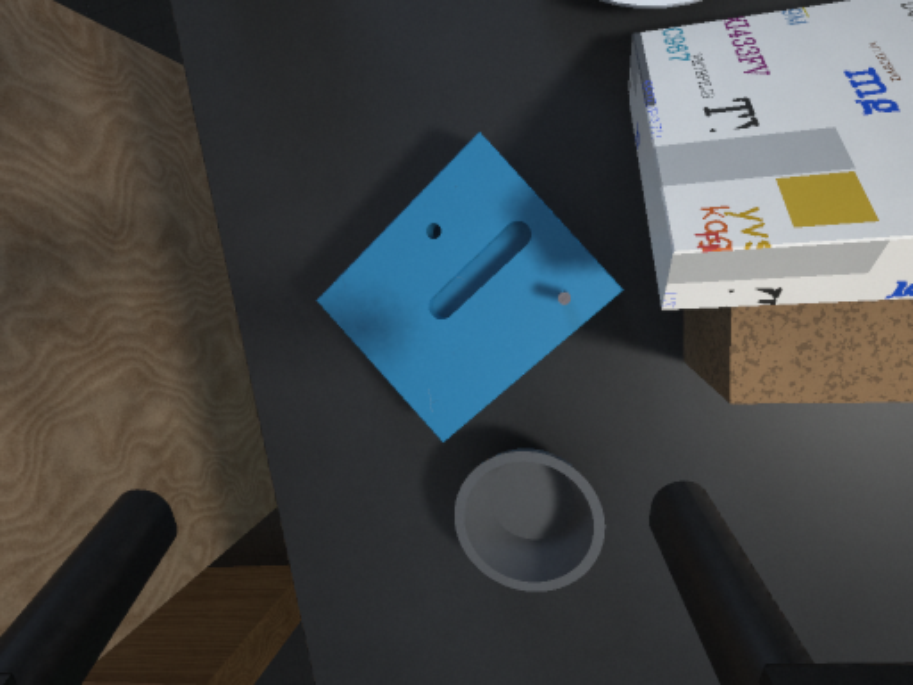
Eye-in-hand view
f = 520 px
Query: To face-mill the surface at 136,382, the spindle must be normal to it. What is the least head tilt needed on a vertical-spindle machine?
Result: 90 deg
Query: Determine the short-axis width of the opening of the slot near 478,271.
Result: 1.0 cm
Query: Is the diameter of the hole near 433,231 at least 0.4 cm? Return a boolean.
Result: True
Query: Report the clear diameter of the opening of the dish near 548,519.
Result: 5.3 cm
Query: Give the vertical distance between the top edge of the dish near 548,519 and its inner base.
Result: 2.1 cm
